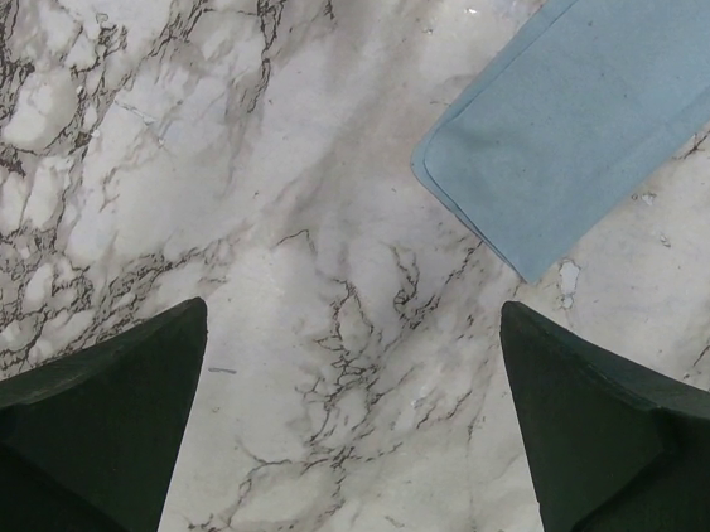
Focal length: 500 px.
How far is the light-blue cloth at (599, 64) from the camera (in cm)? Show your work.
True size: about 7.1 cm
Edge pixels: (545, 5), (676, 148)
Size in pixels = sqrt((676 - 545)^2 + (148 - 5)^2) = 194 px
Depth = focal length * true size / size in pixels = 500 * 7.1 / 194 = 18.3 cm
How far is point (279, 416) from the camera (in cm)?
21.9
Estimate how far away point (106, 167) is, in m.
0.200
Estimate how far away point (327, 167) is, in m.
0.193
